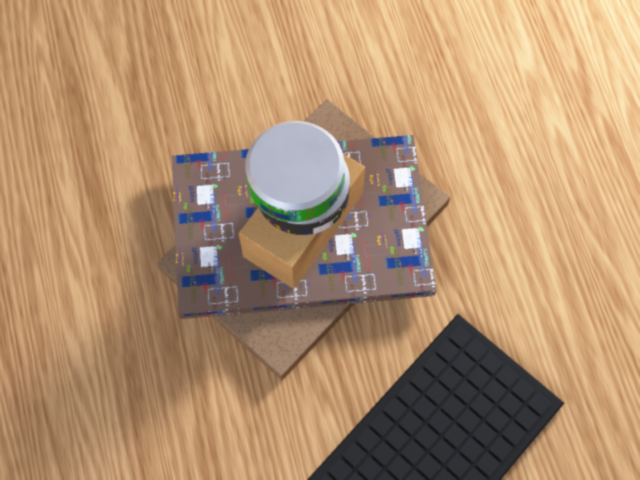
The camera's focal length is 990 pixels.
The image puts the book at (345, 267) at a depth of 0.95 m.
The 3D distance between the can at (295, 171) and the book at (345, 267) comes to 0.14 m.
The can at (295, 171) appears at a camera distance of 0.84 m.
